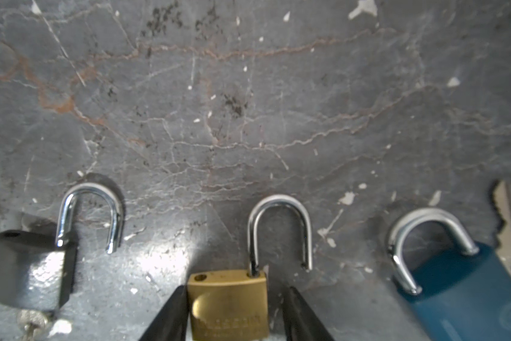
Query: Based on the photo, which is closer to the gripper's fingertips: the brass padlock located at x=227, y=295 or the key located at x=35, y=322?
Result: The brass padlock
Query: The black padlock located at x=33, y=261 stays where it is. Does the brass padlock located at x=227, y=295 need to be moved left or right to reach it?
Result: Left
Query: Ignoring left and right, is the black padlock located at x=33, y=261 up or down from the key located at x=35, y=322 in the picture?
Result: Up
